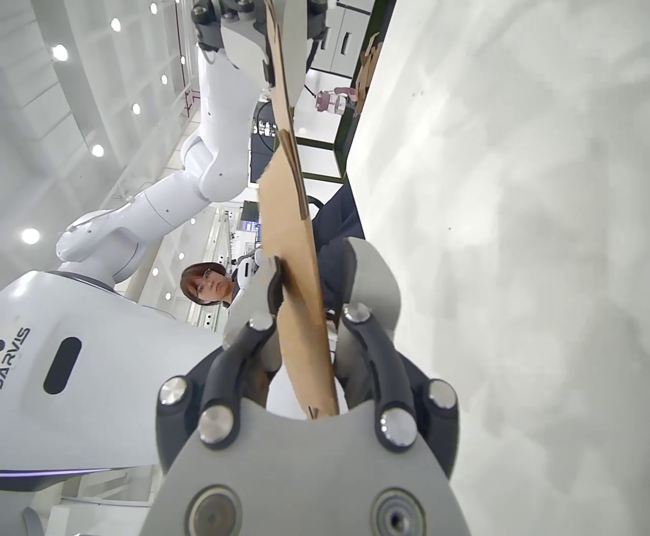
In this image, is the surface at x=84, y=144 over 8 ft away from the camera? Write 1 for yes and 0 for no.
1
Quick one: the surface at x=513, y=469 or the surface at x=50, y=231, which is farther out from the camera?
The surface at x=50, y=231.
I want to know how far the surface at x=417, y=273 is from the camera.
1.0 ft.
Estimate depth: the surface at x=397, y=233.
1.2 ft.
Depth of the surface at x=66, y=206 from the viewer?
12.3 ft.
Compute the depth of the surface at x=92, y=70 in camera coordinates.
11.9 ft.
